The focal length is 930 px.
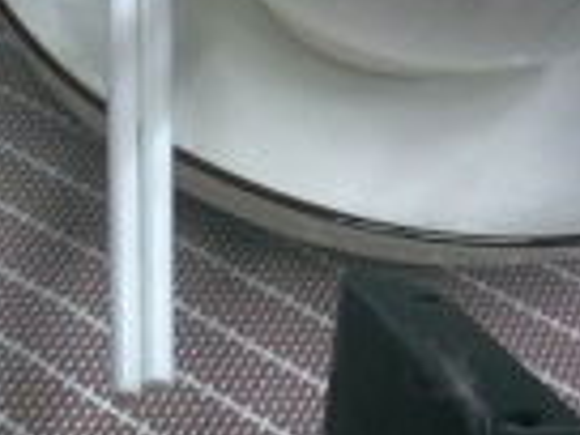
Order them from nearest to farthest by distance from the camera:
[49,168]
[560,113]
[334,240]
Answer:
[334,240] → [49,168] → [560,113]

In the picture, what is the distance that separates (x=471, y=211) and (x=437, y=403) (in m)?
0.112

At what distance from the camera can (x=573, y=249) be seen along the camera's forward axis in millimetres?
160

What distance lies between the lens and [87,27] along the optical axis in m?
0.195

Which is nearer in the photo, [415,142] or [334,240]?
[334,240]

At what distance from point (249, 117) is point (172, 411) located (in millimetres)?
64

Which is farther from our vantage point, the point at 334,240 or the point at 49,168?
the point at 49,168

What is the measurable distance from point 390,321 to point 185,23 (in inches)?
5.09

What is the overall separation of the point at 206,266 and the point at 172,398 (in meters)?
0.029

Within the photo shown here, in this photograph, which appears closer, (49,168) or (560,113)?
(49,168)

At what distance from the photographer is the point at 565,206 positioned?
19.3 cm

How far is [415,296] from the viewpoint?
0.097m

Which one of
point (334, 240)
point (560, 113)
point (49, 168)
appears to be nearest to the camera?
point (334, 240)

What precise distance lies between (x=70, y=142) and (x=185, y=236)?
3.2 cm

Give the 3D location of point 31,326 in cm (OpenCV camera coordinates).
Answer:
(-4.6, 1.9, 16.1)

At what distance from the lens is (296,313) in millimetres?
177

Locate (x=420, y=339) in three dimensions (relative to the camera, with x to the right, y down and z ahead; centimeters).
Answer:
(1.1, 1.1, 8.8)

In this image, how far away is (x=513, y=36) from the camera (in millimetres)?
168

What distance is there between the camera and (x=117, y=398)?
0.157 m

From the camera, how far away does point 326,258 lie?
187 millimetres

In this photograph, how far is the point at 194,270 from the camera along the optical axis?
0.177 m

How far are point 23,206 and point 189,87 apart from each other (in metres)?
0.043

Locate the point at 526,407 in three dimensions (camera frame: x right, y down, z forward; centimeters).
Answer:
(1.8, 1.5, 7.8)
